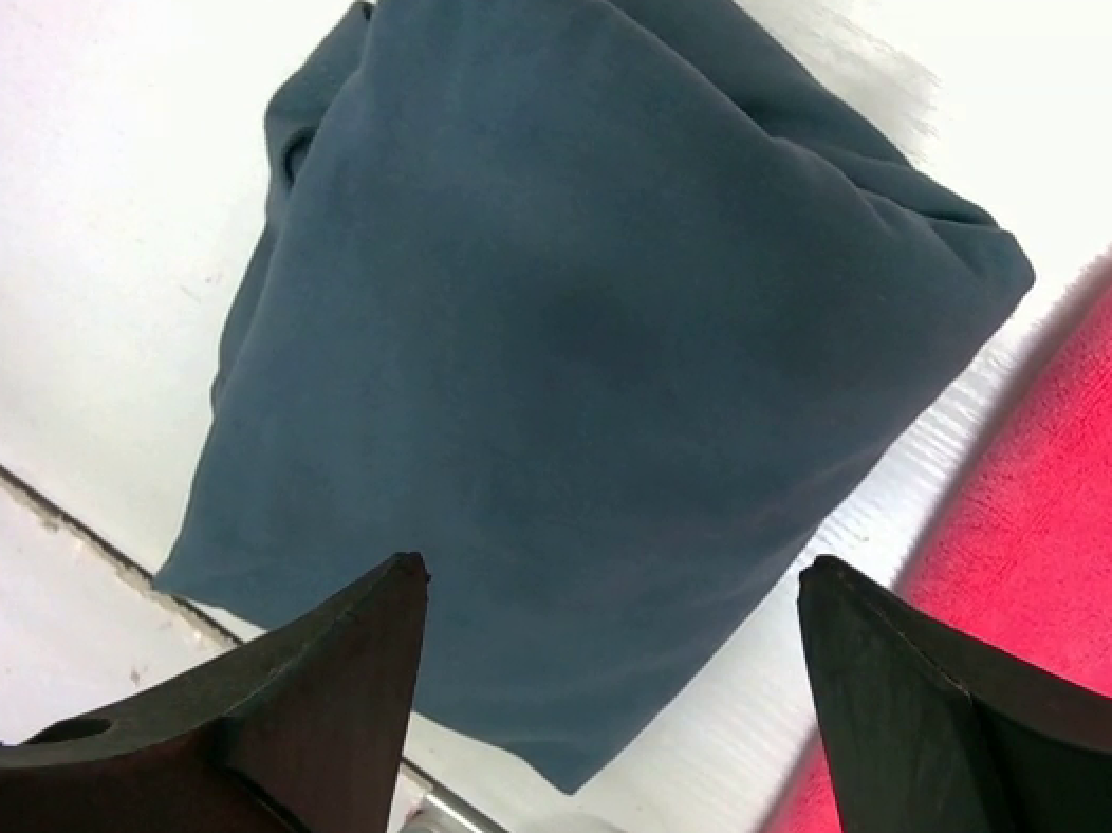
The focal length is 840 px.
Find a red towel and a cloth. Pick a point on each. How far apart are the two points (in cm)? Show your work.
Red towel: at (1110, 546), depth ≈ 20.5 cm
Cloth: at (599, 299), depth ≈ 18.2 cm
Gap across the image ≈ 13.9 cm
Depth gap = 20.5 - 18.2 = 2.3 cm
Total distance = √(gap across the image² + depth gap²) = √(13.9² + 2.3²) = 14.1 cm
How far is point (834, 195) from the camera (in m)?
0.162
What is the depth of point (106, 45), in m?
0.245
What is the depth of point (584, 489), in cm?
20.8
